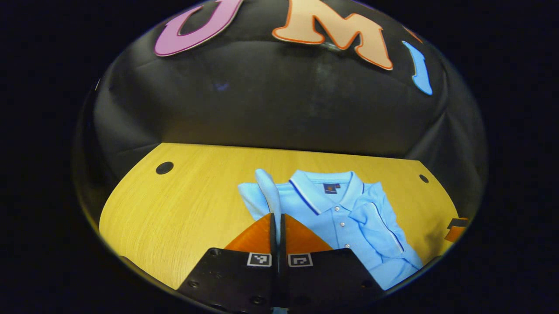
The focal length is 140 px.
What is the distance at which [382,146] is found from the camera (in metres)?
0.381

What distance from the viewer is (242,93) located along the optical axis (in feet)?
0.897

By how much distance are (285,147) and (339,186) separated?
19.0 centimetres

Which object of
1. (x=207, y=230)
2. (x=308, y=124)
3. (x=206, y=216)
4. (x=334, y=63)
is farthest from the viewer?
(x=308, y=124)

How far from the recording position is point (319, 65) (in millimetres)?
228

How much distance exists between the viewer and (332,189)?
24.8 centimetres

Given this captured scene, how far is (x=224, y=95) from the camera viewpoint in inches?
10.69

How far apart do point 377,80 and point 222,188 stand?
1.508ft

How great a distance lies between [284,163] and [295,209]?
0.140 metres

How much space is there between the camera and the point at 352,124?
33.0 centimetres

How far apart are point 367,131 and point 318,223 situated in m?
0.326

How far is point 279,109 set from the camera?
0.305 meters

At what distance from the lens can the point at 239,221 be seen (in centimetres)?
18.3

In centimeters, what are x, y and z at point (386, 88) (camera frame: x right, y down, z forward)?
(29.0, -21.7, 24.7)

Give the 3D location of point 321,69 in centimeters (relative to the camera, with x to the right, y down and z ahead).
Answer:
(9.1, -22.2, 23.4)

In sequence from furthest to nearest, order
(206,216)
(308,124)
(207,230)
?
1. (308,124)
2. (206,216)
3. (207,230)

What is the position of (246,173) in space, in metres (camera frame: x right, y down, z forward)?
(-0.067, 0.034, 0.279)

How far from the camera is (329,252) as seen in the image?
0.063 meters

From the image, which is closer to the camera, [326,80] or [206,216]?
[206,216]

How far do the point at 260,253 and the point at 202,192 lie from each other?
0.200 m

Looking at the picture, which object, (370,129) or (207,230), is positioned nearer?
(207,230)

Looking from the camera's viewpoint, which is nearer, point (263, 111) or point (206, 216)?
point (206, 216)

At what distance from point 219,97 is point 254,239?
31.9cm
